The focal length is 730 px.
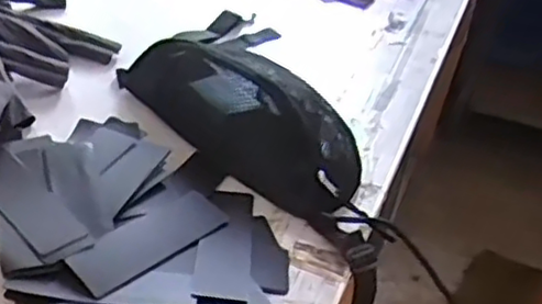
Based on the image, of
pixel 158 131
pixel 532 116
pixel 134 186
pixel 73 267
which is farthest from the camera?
pixel 532 116

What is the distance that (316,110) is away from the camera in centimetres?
73.2

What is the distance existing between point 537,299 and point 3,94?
1221 millimetres

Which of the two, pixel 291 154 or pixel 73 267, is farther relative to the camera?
pixel 291 154

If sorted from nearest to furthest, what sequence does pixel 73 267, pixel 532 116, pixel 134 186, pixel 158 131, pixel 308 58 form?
pixel 73 267 → pixel 134 186 → pixel 158 131 → pixel 308 58 → pixel 532 116

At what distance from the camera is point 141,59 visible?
78.8 centimetres

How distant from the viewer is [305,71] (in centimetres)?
86.5

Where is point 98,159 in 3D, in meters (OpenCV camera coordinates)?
(-0.163, 0.007, 0.679)

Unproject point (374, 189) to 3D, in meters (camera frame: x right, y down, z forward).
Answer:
(0.099, 0.037, 0.722)

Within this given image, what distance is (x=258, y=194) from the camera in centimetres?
69.2

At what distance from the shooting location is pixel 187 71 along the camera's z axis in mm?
754

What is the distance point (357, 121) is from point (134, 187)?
0.912 feet

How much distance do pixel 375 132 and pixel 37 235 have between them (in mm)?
382

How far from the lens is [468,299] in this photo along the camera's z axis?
155.5cm

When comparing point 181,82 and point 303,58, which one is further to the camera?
point 303,58

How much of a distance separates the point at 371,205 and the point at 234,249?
0.161m

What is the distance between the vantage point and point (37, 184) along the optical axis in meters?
0.627

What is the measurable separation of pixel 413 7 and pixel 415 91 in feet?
0.674

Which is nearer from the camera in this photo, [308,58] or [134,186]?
[134,186]

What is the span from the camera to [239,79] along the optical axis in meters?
0.729

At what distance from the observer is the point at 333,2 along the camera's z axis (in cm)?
104.0

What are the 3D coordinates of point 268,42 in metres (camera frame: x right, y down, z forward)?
(-0.004, -0.135, 0.917)

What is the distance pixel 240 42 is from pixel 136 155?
30.0 cm
